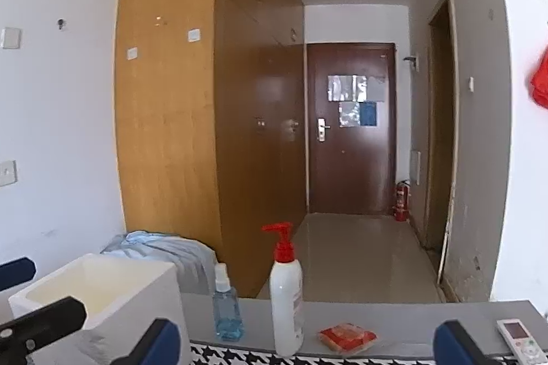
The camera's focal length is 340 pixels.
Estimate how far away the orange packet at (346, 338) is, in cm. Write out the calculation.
Actual size ≈ 6.8 cm
Edge pixels: (325, 345), (369, 331)
Size in the image = √((369 − 325)² + (345 − 331)²) = 46 px
Depth = focal length × actual size ÷ size in the image = 340 × 6.8 ÷ 46 = 50.3 cm
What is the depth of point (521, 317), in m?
0.519
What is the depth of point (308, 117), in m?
3.715
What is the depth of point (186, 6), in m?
1.243
